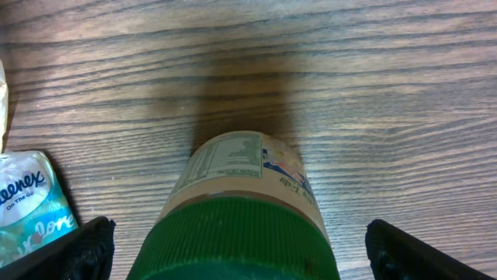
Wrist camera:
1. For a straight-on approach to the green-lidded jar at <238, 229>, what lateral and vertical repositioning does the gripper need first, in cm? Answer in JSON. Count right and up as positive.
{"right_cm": -0.2, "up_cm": 2.3}
